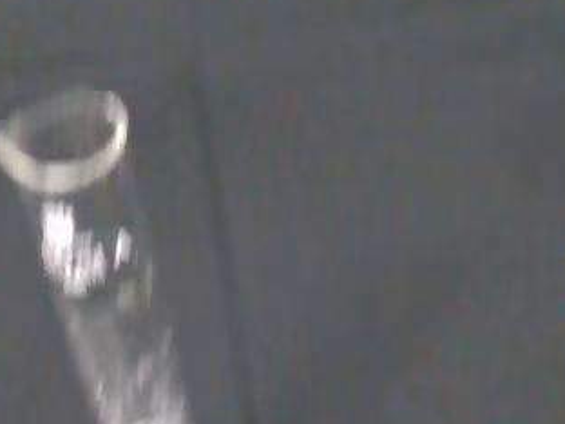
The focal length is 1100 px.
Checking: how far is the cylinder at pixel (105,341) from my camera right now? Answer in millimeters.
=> ~283 mm
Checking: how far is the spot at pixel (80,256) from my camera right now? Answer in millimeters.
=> ~260 mm
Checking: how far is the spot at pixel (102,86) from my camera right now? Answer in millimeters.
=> ~577 mm
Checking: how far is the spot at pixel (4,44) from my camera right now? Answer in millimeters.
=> ~608 mm
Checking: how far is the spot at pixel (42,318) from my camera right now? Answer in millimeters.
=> ~473 mm
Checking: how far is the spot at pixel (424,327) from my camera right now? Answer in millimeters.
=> ~458 mm
